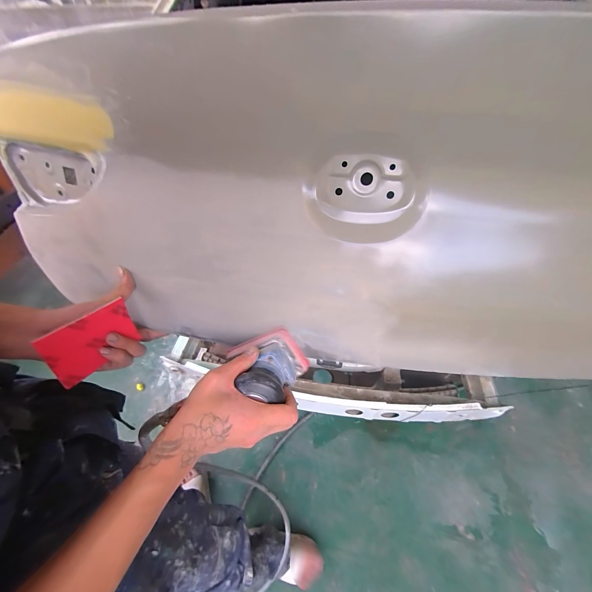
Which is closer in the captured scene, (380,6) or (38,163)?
(380,6)

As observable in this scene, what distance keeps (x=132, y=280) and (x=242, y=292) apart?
0.545ft

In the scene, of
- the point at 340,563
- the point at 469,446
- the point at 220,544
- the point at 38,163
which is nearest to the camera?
the point at 38,163

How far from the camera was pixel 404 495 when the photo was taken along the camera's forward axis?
999 mm

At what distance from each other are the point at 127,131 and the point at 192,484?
114.9 cm

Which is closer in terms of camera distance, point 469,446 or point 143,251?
point 143,251

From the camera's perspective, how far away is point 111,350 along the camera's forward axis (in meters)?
0.34

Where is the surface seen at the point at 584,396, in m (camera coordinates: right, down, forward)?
(1.269, 0.445, 1.151)

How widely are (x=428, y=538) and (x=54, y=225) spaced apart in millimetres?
1362

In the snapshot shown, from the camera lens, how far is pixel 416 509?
3.187 ft

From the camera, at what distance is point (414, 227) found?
0.28m

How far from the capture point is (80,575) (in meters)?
0.21

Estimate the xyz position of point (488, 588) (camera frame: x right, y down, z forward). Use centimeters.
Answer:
(61.3, 93.2, 83.1)

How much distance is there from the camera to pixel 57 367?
11.81 inches

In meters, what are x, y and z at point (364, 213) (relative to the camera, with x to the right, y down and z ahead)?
(0.077, -0.094, 0.295)

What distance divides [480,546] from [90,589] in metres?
1.22

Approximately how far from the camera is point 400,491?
100.8cm

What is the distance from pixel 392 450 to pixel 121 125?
1.31 m

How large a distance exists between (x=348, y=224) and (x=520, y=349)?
263mm

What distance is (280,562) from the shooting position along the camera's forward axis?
782 mm

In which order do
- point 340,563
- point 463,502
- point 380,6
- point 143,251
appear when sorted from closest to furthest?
point 380,6
point 143,251
point 340,563
point 463,502

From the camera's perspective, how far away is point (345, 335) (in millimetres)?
346

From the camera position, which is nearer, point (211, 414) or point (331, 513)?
point (211, 414)
